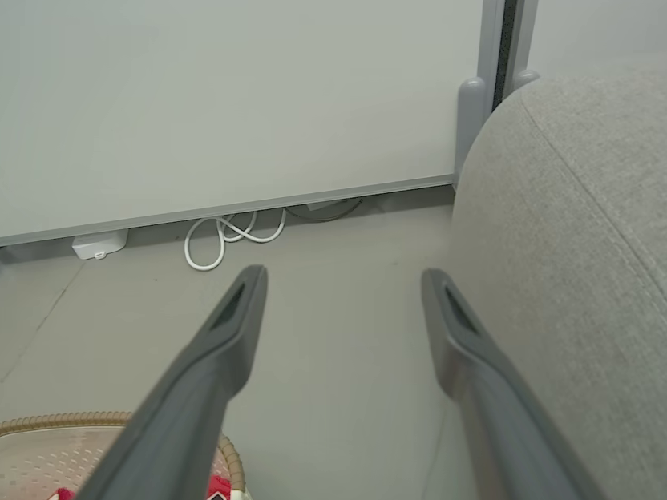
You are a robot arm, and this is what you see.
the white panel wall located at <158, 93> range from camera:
570 millimeters.
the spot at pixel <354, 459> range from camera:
431 millimeters.
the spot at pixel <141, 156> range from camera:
637 millimeters.
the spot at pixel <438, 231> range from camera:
693 millimeters.
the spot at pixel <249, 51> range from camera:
536 millimeters.
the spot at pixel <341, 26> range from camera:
517 millimeters.
